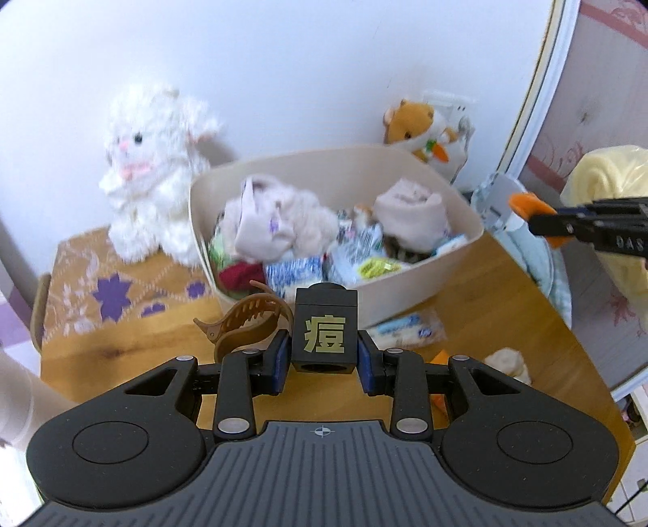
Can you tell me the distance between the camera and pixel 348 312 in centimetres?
13.5

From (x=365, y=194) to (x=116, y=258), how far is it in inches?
15.14

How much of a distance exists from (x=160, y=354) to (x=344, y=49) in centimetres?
48.1

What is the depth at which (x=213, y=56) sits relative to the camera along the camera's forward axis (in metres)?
0.303

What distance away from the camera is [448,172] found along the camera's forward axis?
499 mm

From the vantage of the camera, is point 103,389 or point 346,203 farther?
point 346,203

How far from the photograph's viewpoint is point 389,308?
317 mm

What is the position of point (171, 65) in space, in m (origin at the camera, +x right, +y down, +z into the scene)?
(-0.195, -0.262, 0.286)

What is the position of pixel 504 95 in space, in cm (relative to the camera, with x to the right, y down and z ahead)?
(44.5, -42.6, 55.0)

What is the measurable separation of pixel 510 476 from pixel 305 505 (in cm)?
4.0

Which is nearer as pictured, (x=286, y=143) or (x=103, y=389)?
(x=103, y=389)

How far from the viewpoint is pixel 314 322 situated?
133 mm

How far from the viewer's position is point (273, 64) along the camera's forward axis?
1.138ft

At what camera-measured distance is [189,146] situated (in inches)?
12.25

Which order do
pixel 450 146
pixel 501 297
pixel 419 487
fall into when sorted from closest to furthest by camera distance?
1. pixel 419 487
2. pixel 501 297
3. pixel 450 146

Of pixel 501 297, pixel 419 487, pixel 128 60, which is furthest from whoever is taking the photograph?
pixel 501 297

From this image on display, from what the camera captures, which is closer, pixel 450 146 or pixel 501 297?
pixel 501 297

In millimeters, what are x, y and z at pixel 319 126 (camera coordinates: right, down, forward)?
(-6, -234, 455)

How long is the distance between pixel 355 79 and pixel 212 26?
0.788 ft

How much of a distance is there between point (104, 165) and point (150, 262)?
0.168 metres

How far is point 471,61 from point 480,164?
32.1 centimetres

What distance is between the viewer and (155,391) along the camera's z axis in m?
0.079

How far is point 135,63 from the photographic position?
259 millimetres
